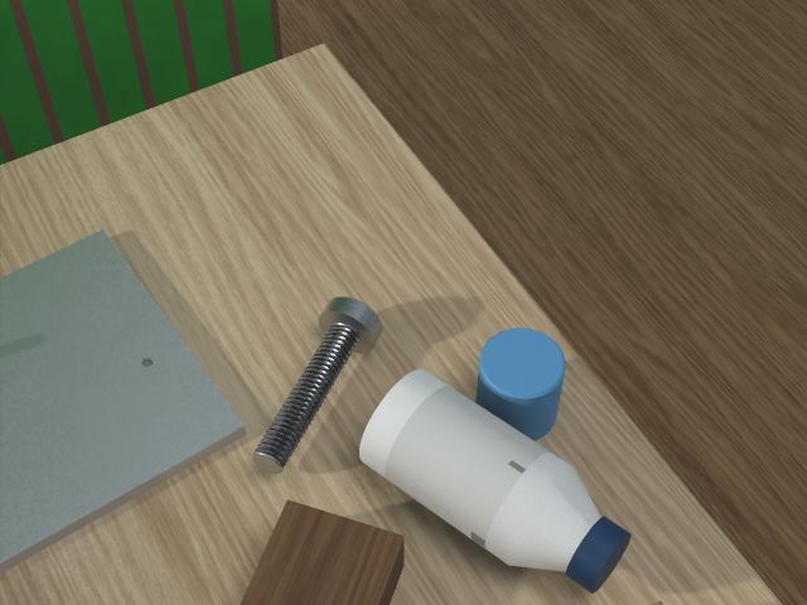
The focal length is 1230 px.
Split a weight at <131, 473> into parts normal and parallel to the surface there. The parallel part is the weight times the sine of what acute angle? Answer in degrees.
0
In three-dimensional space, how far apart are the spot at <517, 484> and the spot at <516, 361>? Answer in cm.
6.9
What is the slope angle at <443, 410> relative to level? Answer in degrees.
8
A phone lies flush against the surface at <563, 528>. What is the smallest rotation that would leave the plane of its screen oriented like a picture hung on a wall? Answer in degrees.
54
